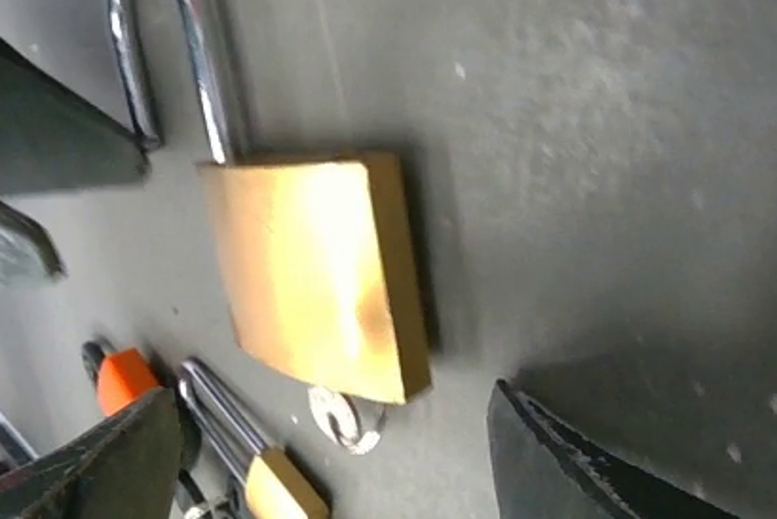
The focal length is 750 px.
Question: OK, so which way does the thin shackle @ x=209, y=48 need to be slid to line up with the gripper, left or right in this view?
Answer: right

Question: If the gripper's fingertips can travel only 7 cm, is the large brass padlock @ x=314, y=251 out of reach?
Answer: nope

Question: Toward the thin shackle, does the large brass padlock need to move up or down in the image?
Answer: up

